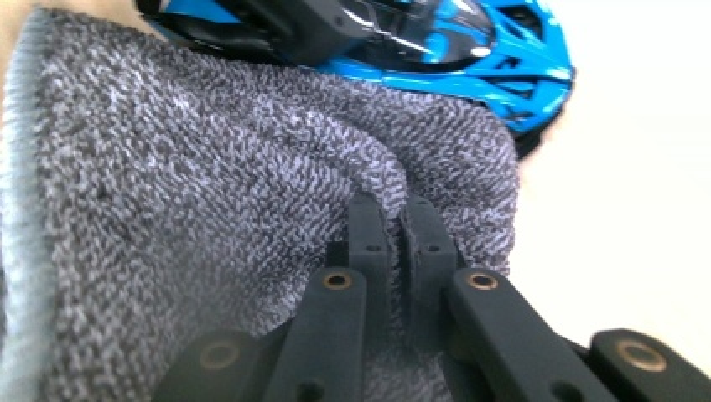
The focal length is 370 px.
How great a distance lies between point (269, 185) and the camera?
3.40 inches

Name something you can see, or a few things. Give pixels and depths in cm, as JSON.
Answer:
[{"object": "grey knitted cloth", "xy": [210, 193], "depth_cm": 8.3}]

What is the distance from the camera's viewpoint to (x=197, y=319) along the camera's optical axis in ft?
0.245

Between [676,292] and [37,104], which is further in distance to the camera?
[676,292]

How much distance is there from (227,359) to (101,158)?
0.056 meters

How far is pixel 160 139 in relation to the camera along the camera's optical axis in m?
0.083

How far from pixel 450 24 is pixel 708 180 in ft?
0.349

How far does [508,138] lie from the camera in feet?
0.334

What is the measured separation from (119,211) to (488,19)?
126mm

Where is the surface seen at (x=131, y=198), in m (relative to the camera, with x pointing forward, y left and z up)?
(0.078, 0.048, 0.000)

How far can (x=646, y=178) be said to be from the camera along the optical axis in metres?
0.128

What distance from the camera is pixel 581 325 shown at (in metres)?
0.111

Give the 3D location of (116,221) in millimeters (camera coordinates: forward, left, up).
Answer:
(76, 50, -4)

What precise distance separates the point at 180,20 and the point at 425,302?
0.117 m

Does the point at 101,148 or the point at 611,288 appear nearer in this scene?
the point at 101,148

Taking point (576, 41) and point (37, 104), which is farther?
point (576, 41)

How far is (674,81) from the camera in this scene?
142 millimetres

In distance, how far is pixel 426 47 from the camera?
118mm
